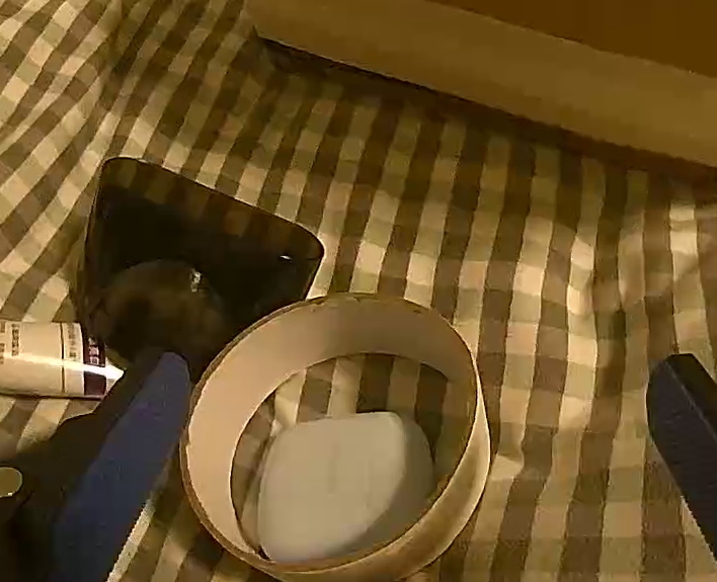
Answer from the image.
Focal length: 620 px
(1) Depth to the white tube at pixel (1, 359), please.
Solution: About 16.4 cm.
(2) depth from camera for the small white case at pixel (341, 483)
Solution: About 16.3 cm.
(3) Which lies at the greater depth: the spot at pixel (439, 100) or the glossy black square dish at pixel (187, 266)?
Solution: The spot at pixel (439, 100).
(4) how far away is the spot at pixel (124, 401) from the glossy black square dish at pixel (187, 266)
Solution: About 9.4 cm.
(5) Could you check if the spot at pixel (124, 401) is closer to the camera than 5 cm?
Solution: No.
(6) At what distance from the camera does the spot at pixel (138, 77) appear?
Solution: About 25.1 cm.
